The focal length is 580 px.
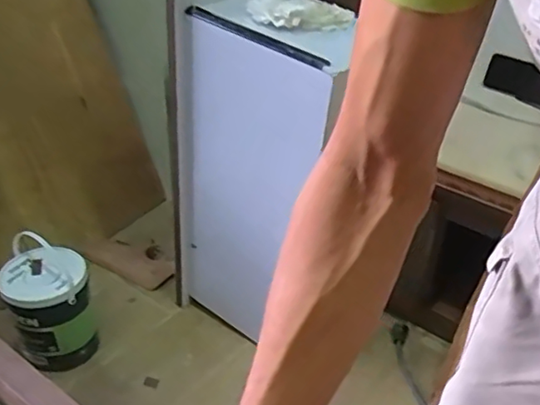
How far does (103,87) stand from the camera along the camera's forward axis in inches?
61.10

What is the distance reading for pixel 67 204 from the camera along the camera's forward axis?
150.8 cm

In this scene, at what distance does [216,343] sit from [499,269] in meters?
0.867

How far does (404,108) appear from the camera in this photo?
12.69 inches

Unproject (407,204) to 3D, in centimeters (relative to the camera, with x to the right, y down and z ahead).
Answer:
(8.7, 0.3, 36.7)

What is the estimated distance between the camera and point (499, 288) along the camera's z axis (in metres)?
0.554

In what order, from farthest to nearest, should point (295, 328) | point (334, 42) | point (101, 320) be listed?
point (101, 320) → point (334, 42) → point (295, 328)

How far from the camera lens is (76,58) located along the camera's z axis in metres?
1.455

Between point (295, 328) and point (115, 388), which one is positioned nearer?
point (295, 328)

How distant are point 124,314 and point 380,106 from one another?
3.879ft

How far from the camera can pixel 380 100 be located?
0.321 m

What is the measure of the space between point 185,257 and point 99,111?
508mm

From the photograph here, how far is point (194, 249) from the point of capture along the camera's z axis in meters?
1.296

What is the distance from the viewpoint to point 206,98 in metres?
1.149

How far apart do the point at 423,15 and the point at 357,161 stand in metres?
0.096

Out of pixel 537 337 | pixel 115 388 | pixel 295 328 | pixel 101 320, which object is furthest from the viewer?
pixel 101 320

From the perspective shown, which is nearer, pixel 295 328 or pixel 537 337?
pixel 295 328

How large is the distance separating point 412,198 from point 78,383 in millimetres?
1044

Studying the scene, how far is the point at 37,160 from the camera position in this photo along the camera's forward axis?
1.371m

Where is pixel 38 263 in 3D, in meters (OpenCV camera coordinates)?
(-0.469, 0.127, 1.181)

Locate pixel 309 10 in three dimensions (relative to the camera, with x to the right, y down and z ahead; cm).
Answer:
(6.5, -30.7, 99.5)

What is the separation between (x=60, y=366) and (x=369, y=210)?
3.458 feet
